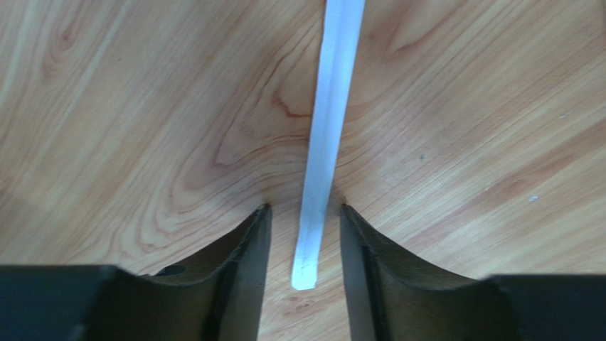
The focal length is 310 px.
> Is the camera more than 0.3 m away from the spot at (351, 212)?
no
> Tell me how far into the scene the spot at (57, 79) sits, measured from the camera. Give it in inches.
4.4 in from the camera.
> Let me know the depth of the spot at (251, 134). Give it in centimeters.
12.7 cm or so.
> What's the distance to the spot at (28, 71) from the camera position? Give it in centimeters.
I'd estimate 11.1 cm.
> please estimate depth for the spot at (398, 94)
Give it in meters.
That's 0.117 m.
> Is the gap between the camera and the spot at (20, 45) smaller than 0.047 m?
no
